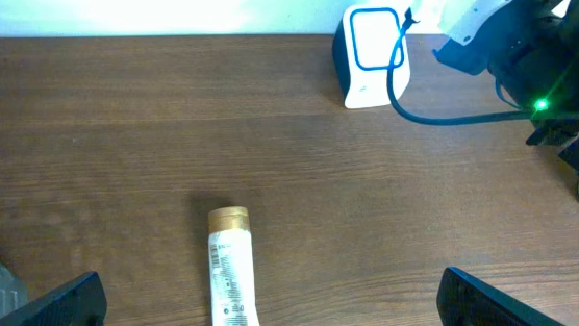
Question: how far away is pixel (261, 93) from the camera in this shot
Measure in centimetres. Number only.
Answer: 49.9

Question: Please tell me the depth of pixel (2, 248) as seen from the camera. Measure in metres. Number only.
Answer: 0.366

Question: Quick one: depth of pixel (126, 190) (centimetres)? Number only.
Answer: 41.5

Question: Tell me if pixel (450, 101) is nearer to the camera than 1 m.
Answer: Yes

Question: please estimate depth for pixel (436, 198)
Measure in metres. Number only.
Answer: 0.485

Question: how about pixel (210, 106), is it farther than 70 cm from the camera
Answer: No

